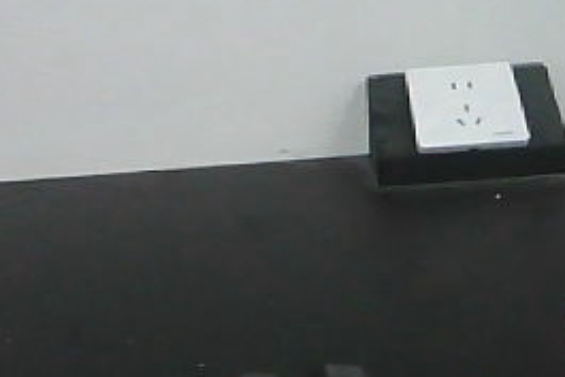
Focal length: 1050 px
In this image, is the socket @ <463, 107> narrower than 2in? No
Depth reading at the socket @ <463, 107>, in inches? 32.8in
